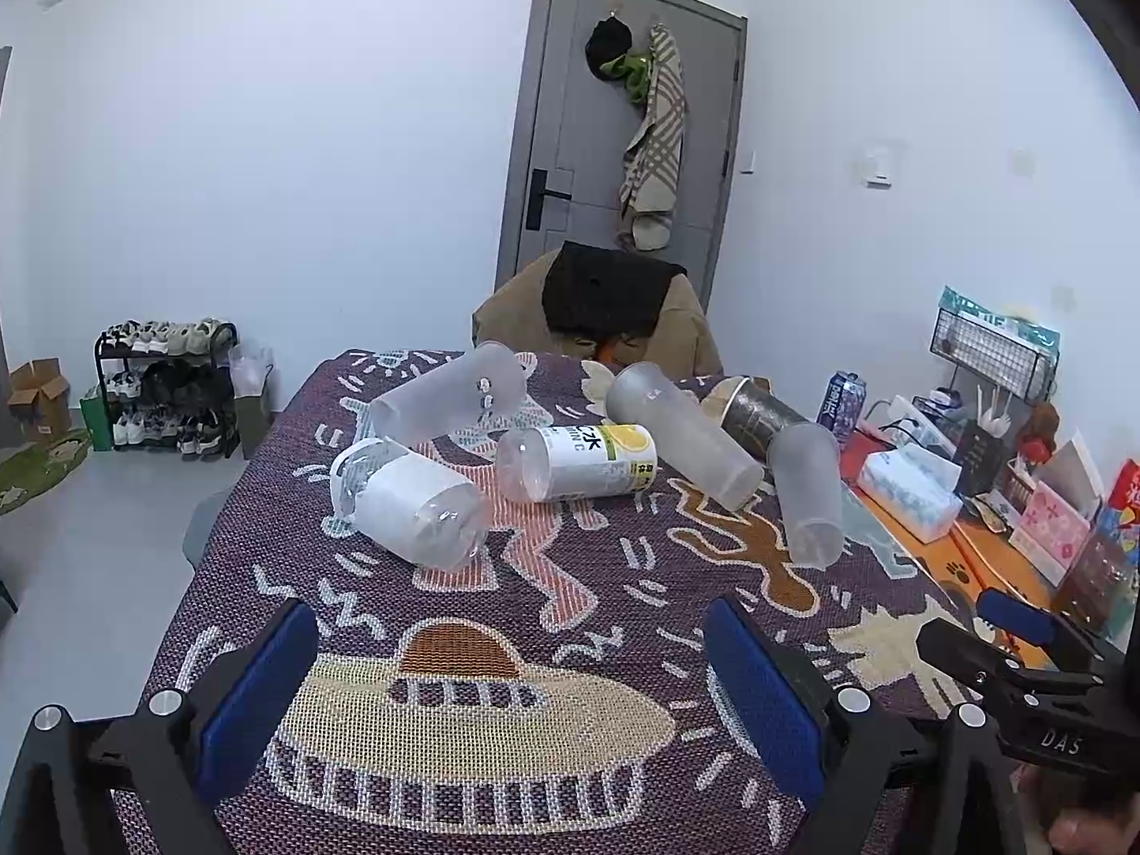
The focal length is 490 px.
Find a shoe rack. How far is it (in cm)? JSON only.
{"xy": [166, 389], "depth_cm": 155.2}
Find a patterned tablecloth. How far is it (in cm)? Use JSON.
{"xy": [478, 844], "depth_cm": 17.1}
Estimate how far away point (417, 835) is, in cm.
17.1
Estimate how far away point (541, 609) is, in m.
0.308
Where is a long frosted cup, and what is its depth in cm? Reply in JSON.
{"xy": [683, 433], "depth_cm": 46.4}
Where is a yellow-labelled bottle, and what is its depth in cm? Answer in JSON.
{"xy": [580, 463], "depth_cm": 38.9}
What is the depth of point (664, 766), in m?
0.214
